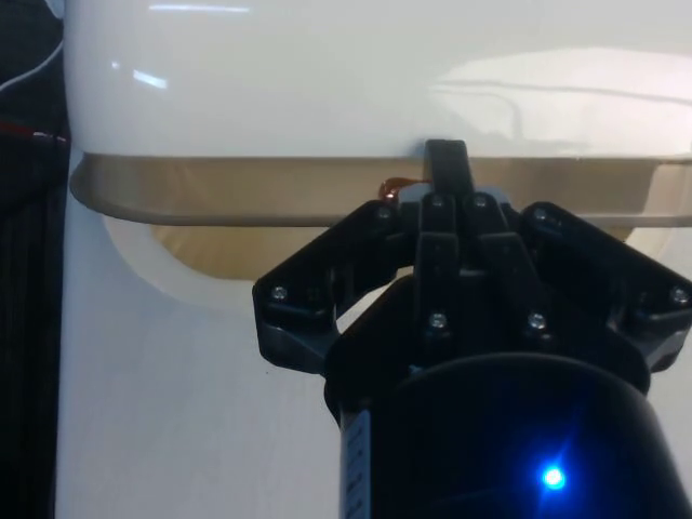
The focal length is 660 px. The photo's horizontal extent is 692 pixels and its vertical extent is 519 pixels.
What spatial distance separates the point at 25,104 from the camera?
1.26 meters

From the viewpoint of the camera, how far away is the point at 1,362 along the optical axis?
1.33 meters

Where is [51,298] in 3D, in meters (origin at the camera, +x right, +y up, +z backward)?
(-0.574, -0.054, -1.282)

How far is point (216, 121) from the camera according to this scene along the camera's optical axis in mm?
259

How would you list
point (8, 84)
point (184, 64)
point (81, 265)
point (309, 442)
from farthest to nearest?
point (8, 84)
point (309, 442)
point (81, 265)
point (184, 64)

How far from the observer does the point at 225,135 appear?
0.26 m

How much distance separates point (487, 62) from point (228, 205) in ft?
0.38

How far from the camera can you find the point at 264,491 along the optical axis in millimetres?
636

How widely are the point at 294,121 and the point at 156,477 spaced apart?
1.556ft

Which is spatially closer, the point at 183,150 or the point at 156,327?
the point at 183,150

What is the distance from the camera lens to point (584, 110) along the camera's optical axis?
262mm

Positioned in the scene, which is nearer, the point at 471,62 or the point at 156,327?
the point at 471,62

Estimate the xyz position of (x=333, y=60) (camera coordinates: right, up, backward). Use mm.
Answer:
(-6, 82, -256)

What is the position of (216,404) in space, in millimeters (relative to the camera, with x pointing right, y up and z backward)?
(-119, -122, -600)

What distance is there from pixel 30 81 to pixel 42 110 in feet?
0.18

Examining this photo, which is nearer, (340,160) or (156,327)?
(340,160)

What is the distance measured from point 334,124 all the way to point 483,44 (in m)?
0.07

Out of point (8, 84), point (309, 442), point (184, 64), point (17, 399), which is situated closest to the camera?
point (184, 64)

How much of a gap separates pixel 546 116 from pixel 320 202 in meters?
0.10

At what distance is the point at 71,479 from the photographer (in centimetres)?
62.5

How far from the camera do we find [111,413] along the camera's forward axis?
0.60 metres

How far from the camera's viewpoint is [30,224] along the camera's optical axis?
1233mm

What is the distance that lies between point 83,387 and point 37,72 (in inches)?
33.21
